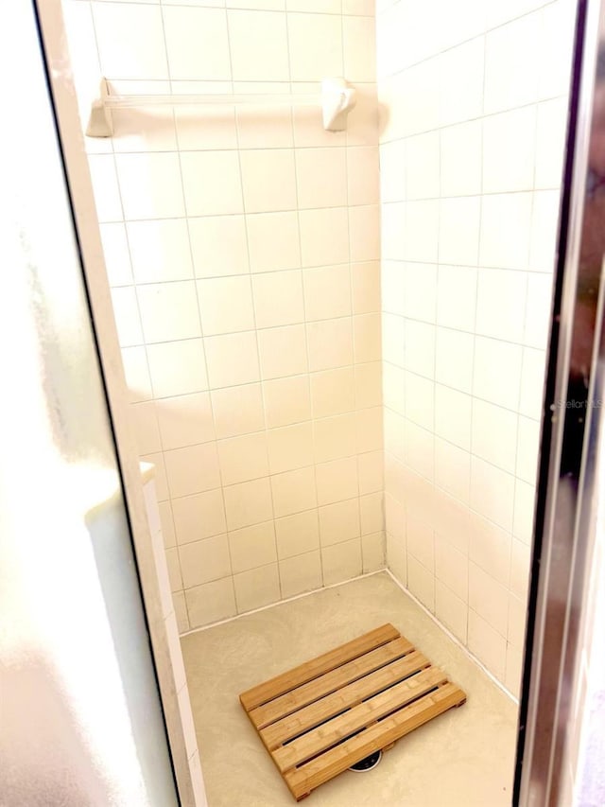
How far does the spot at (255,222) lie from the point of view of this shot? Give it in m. The spot at (255,222) is at a depth of 2.06 meters.
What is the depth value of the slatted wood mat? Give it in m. Looking through the camera, the slatted wood mat is about 1.96 meters away.
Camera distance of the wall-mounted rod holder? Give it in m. The z-distance from the camera to the wall-mounted rod holder is 2.00 meters.
